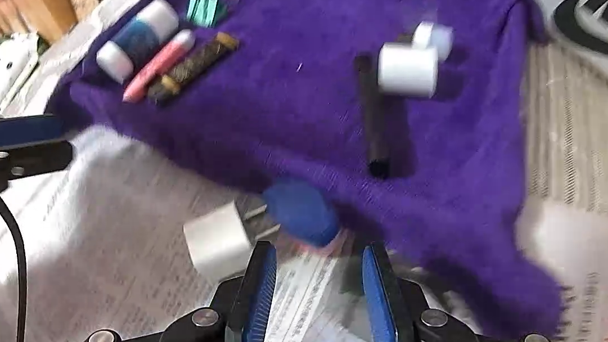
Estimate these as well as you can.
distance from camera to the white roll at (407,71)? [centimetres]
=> Looks like 18.2 cm.
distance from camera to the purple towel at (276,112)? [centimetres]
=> Looks like 20.9 cm.
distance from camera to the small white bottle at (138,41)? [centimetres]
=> Looks like 24.7 cm.
